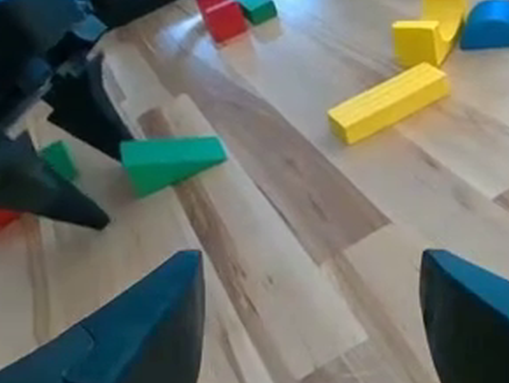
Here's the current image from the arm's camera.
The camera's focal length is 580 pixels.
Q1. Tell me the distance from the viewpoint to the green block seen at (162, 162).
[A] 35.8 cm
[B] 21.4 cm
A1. A

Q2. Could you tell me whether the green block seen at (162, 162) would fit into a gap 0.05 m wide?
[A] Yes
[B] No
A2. A

